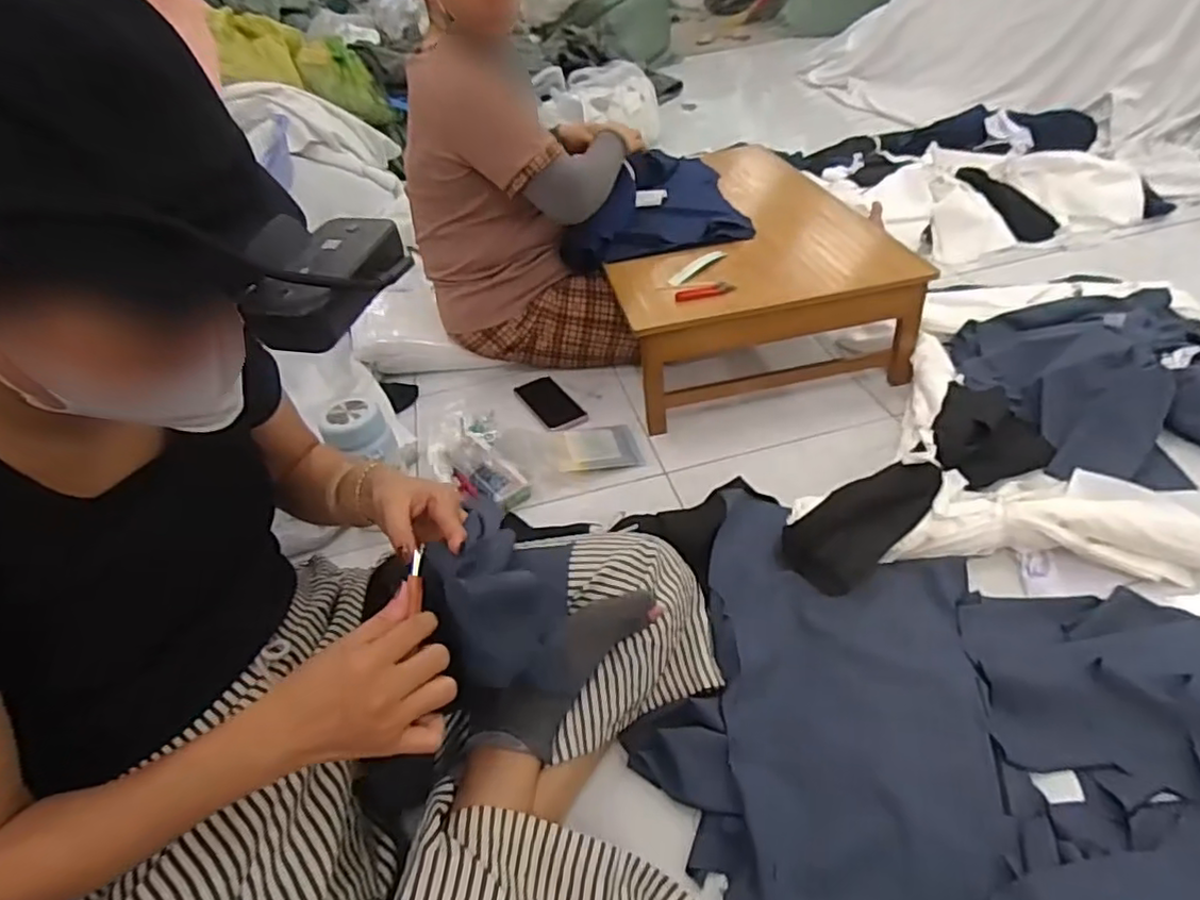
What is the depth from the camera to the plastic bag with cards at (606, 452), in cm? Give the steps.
Opposite edges: (558, 452), (637, 445)
Actual size across the view ≈ 13.3 cm
Size in pixels = √((637 − 558)² + (452 − 445)²) = 79 px
Focal length ≈ 670 px
Depth = focal length × actual size / size in pixels = 670 × 13.3 / 79 = 112.8 cm
